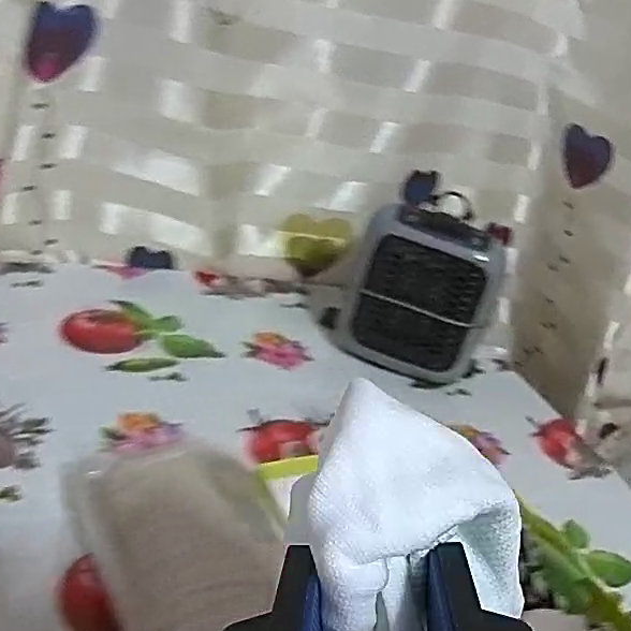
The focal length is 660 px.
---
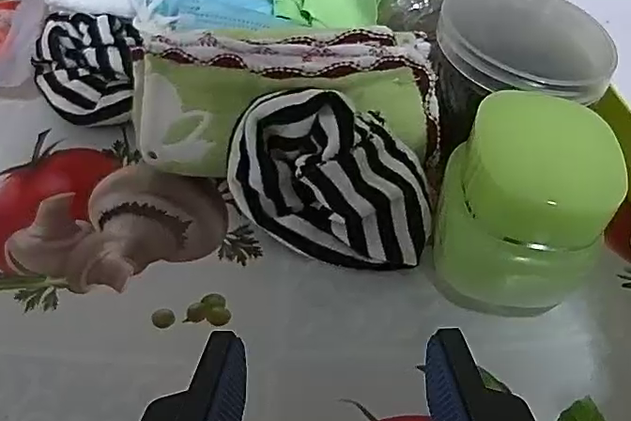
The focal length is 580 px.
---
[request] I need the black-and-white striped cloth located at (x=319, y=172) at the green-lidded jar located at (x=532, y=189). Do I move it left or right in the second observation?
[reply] right
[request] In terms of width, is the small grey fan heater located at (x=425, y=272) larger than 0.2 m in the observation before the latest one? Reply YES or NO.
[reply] NO
